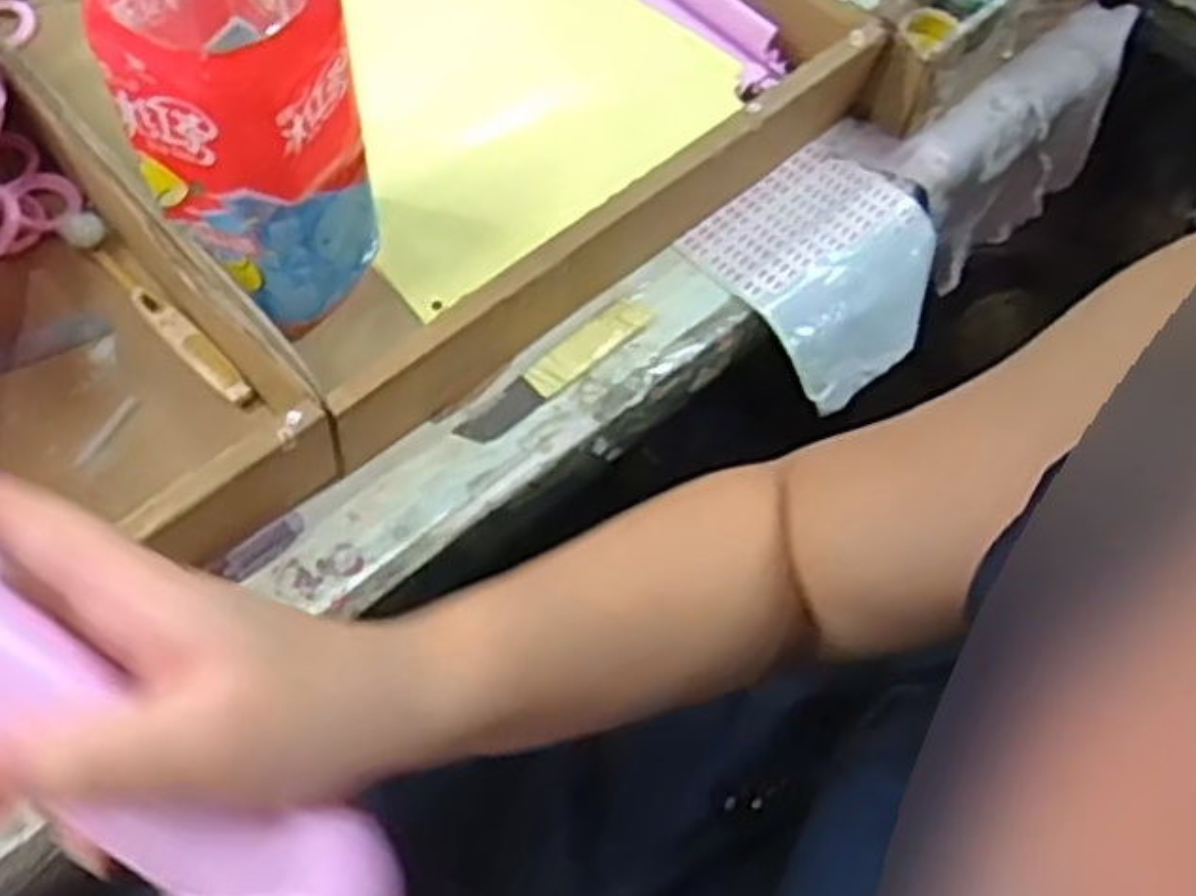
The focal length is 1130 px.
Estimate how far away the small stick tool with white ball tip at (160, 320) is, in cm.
53.2
